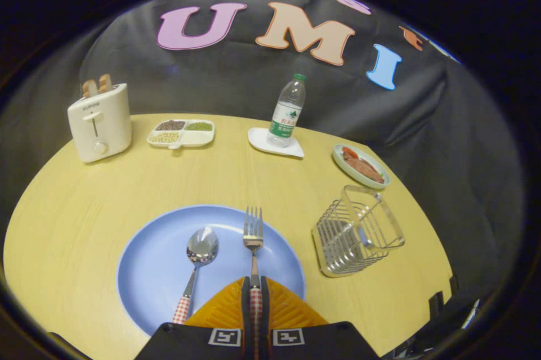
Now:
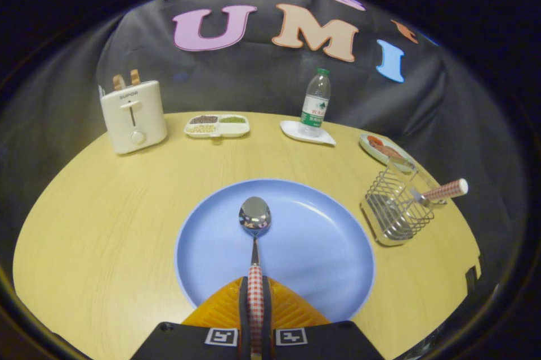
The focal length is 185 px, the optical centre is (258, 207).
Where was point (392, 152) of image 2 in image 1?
[365, 167]
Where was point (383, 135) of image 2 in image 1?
[363, 145]
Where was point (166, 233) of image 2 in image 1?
[117, 254]
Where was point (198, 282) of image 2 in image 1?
[139, 302]
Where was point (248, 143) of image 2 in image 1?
[209, 154]
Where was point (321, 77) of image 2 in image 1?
[296, 83]
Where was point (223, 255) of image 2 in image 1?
[160, 280]
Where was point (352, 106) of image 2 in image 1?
[333, 112]
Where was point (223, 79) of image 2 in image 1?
[200, 79]
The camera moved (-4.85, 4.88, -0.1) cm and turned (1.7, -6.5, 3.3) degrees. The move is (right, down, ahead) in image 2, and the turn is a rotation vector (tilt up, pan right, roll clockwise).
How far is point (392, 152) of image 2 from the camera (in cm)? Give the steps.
In image 1: (365, 167)
Lens distortion: too large to triangulate
Depth ≈ 42.8 cm
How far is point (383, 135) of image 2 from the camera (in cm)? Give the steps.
In image 1: (363, 145)
Lens distortion: too large to triangulate
Depth ≈ 67.2 cm
